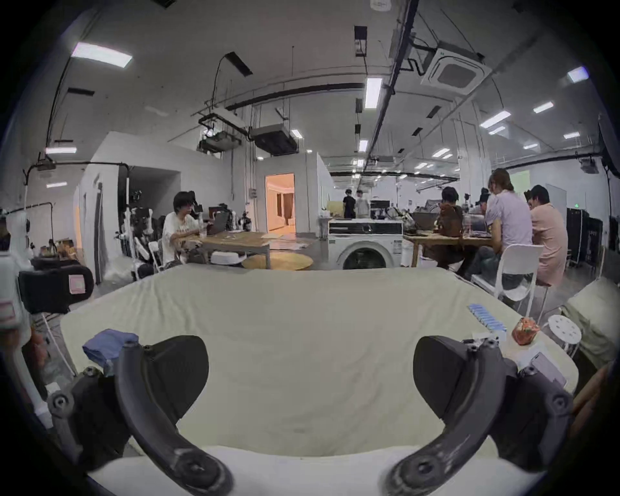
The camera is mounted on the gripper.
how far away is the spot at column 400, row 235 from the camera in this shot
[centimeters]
129 centimetres
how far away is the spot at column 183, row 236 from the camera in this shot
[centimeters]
146 centimetres
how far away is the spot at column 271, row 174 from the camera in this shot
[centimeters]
620 centimetres
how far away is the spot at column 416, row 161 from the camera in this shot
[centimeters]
691 centimetres
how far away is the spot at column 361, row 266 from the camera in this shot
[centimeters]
143 centimetres
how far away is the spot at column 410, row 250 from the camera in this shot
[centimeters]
139 centimetres
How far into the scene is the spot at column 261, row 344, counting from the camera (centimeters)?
45 centimetres
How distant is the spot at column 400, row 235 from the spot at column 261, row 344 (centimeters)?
123 centimetres
